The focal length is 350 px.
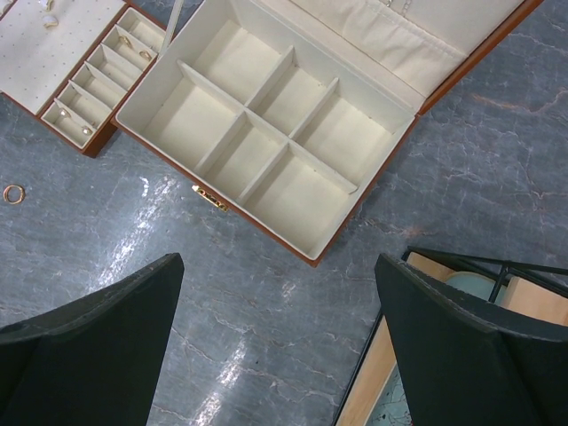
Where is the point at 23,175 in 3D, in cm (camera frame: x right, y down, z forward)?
(-27.5, -4.1, 36.5)

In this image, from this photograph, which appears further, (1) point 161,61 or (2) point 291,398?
(2) point 291,398

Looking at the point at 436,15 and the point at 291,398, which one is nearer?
the point at 436,15

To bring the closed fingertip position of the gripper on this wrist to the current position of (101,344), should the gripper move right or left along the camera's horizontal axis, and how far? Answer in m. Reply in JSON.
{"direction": "left", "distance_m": 0.042}

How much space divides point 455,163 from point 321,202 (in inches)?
6.15

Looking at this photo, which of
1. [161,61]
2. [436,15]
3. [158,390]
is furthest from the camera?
[158,390]

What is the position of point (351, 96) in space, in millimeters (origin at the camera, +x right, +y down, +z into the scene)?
(72, -122, 359)

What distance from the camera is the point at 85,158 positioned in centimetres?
36.8

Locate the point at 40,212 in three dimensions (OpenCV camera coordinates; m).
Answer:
(-0.256, -0.001, 0.364)

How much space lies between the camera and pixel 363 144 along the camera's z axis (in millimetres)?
373

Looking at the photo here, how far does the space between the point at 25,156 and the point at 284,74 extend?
29.0 cm

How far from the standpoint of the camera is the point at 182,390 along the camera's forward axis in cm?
36.0

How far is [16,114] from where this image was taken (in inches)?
14.47

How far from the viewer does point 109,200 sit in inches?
14.44

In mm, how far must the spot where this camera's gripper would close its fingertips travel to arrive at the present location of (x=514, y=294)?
156

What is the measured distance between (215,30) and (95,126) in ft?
0.527

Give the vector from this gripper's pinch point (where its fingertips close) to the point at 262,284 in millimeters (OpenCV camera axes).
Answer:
(-19, 54, 219)

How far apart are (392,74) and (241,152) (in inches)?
6.55

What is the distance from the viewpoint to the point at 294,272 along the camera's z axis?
1.213ft

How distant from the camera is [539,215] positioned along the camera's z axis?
0.381m

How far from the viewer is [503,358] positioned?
0.213ft

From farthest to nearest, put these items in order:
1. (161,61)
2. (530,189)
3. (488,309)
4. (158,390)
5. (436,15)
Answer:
(530,189), (158,390), (161,61), (436,15), (488,309)

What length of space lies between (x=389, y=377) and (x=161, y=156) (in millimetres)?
303

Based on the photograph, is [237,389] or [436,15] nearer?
[436,15]

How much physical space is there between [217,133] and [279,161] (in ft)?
0.236

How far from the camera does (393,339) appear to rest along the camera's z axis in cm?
12.9

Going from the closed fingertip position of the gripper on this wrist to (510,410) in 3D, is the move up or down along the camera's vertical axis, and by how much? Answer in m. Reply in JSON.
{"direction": "down", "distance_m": 0.017}
